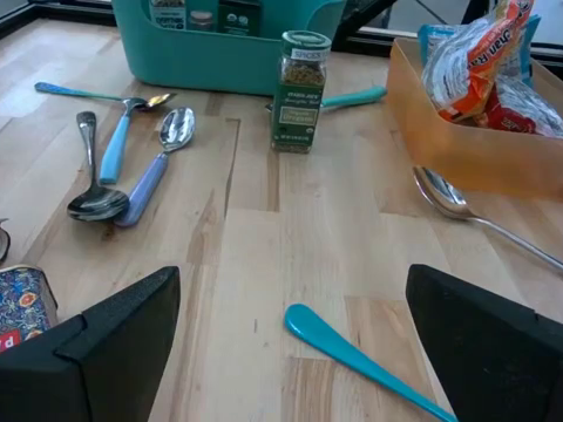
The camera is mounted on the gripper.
> Actual length of the dark-lidded green jar at pixel 297,101, please.
11.1 cm
> Would you mind estimating how wide the dark-lidded green jar at pixel 297,101 is?
4.1 cm
> What's the camera's distance to the blue handle at pixel 141,195?
30.5 cm
